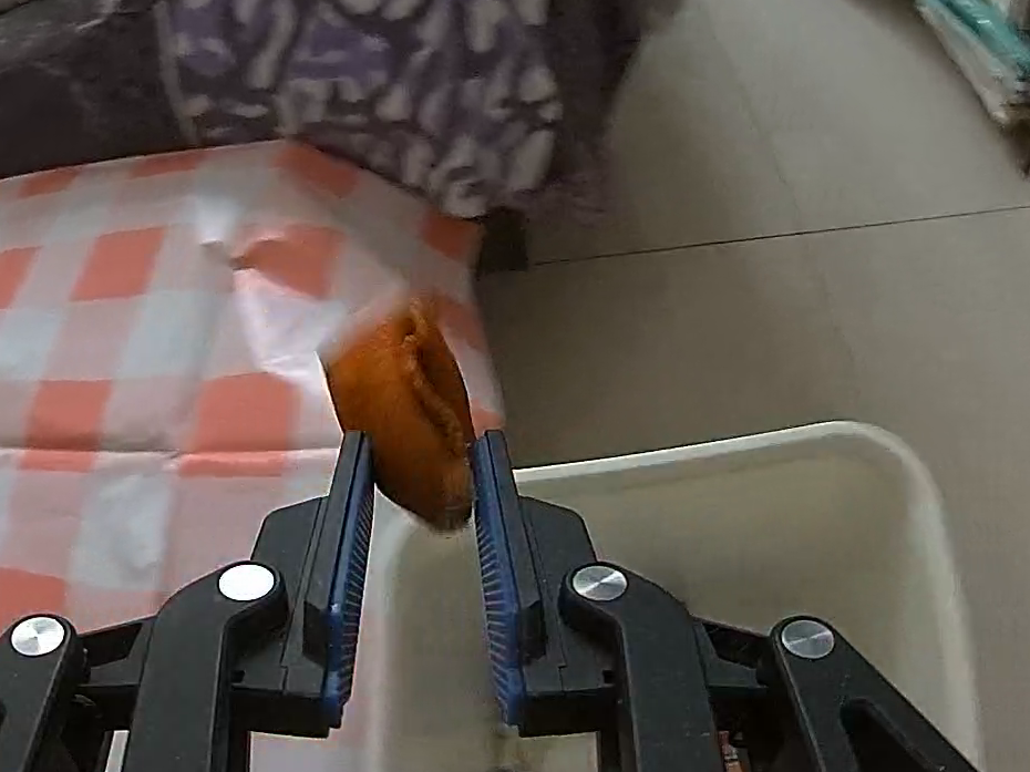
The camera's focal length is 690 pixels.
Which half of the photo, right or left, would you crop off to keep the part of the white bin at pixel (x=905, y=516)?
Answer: left
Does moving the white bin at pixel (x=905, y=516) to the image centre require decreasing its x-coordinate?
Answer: yes
